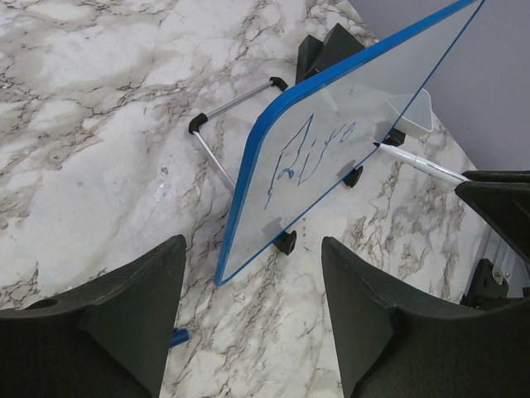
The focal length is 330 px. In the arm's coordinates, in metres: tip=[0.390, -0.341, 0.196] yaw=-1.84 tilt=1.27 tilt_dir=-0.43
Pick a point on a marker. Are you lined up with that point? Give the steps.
Marker: pixel (420, 163)
Where the gripper would land, going straight down: (171, 284)
Offset right in the image: about 0.149 m
Offset up in the image: about 0.083 m
Image right, in the arm's axes = (cos(yaw), sin(yaw)) = (cos(-1.84), sin(-1.84)) = (-0.266, -0.964)
Image up, in the arm's axes = (-sin(yaw), cos(yaw)) = (0.964, -0.266)
Move = offset right * image right + offset up * image up = 0.149 * (-0.266, -0.964) + 0.083 * (0.964, -0.266) = (0.040, -0.166) m
New position = tip + move = (0.390, -0.341) + (0.040, -0.166) = (0.430, -0.507) m
Distance to move = sqrt(0.040^2 + (-0.166)^2) = 0.171 m
Lined up (within 0.02 m)? 0.171 >= 0.02, so no
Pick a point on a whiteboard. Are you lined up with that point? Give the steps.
Whiteboard: pixel (315, 134)
Where the gripper would land, going straight down: (171, 284)
Offset right in the image: about 0.040 m
Offset up in the image: about 0.071 m
Image right, in the arm's axes = (cos(yaw), sin(yaw)) = (cos(-1.84), sin(-1.84)) = (-0.266, -0.964)
Image up, in the arm's axes = (-sin(yaw), cos(yaw)) = (0.964, -0.266)
Move = offset right * image right + offset up * image up = 0.040 * (-0.266, -0.964) + 0.071 * (0.964, -0.266) = (0.058, -0.057) m
New position = tip + move = (0.390, -0.341) + (0.058, -0.057) = (0.448, -0.398) m
Distance to move = sqrt(0.058^2 + (-0.057)^2) = 0.081 m
Lined up (within 0.02 m)? 0.081 >= 0.02, so no
